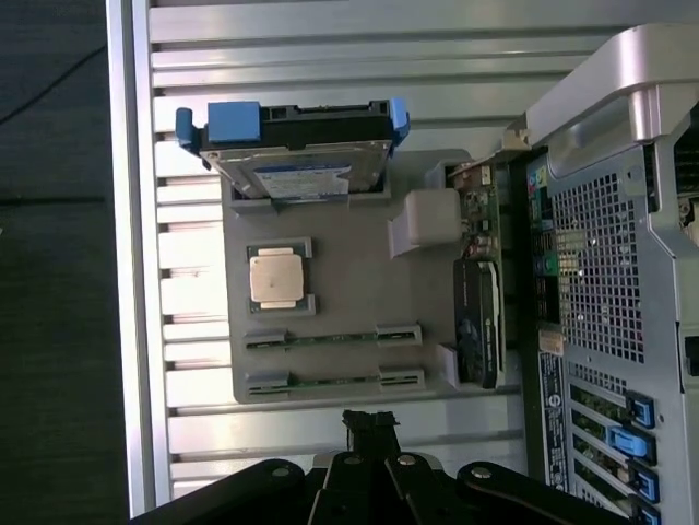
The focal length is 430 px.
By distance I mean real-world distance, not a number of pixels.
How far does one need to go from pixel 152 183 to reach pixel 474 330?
29.6cm

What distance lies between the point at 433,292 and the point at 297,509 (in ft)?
0.935

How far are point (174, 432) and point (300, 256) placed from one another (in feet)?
0.620

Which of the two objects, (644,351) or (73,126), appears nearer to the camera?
(644,351)

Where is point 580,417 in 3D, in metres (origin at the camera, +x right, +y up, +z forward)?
(0.183, -0.118, 0.335)

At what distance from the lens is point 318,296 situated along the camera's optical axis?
366 millimetres

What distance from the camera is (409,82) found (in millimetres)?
385

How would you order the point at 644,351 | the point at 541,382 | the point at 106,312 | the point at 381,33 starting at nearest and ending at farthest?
1. the point at 644,351
2. the point at 541,382
3. the point at 381,33
4. the point at 106,312

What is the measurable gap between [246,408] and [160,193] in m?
0.202

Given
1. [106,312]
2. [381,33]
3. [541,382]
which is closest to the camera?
[541,382]

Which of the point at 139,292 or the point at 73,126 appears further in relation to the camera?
the point at 73,126

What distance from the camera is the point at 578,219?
0.980 ft

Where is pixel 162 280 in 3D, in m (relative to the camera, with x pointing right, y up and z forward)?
(-0.162, -0.011, 0.373)

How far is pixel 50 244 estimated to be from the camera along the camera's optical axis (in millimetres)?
1219

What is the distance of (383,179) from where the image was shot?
0.337 metres

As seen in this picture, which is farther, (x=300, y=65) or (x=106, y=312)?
(x=106, y=312)

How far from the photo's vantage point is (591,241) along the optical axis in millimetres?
280

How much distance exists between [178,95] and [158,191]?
88 millimetres

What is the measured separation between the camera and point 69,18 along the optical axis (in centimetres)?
125.7

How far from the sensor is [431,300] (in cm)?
36.8

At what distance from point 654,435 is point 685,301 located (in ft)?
0.255

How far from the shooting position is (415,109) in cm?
38.4

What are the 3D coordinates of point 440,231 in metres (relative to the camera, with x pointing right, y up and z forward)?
(0.050, 0.020, 0.234)
